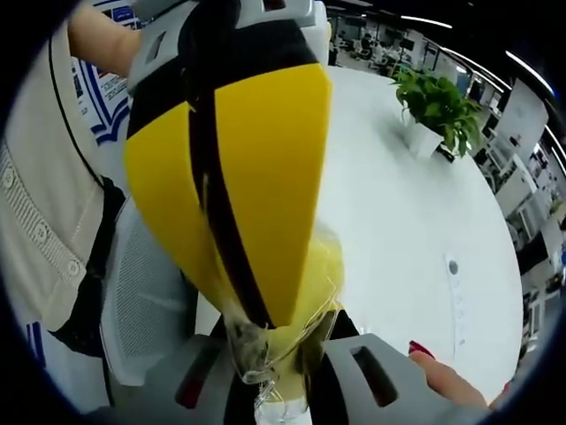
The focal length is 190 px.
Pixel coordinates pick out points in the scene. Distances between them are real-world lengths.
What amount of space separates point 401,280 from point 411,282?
0.030 metres

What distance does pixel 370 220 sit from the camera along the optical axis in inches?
15.55

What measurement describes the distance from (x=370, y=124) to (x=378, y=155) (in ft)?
0.677

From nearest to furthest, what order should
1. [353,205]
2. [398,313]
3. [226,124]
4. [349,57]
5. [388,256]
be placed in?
1. [226,124]
2. [398,313]
3. [388,256]
4. [353,205]
5. [349,57]

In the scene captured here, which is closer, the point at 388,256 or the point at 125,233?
the point at 125,233

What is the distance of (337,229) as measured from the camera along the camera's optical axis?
1.262ft

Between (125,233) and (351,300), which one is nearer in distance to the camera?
(125,233)

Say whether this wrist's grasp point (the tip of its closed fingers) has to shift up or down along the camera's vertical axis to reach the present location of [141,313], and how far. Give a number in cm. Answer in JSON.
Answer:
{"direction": "down", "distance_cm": 11.1}

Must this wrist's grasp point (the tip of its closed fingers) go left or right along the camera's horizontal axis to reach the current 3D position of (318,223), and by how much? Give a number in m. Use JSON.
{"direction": "right", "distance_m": 0.061}

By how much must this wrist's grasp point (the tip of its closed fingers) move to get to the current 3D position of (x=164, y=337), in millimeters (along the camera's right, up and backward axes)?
(-218, -166, -88)

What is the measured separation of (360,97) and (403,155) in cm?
48.2

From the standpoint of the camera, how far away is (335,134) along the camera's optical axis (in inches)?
22.85

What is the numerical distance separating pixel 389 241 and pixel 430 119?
41.9 centimetres

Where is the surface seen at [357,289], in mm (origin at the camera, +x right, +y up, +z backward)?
(139, -152, -311)

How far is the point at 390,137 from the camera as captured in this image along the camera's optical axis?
1.951 ft

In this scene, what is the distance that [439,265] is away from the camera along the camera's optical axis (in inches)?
12.71

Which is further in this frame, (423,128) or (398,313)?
(423,128)

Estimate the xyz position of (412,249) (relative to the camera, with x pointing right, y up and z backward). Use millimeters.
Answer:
(296, -91, -351)

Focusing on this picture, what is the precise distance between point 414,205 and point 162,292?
61.3 centimetres

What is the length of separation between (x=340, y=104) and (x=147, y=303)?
36.90 inches

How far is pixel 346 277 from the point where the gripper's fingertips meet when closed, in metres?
0.237

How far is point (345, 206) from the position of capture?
41.6cm

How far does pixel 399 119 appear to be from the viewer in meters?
0.696

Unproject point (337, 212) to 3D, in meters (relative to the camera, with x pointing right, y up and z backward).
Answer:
(0.118, -0.007, -0.407)

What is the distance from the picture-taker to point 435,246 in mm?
351

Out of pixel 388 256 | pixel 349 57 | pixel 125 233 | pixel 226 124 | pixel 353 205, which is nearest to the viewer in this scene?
pixel 226 124

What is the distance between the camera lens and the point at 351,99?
777mm
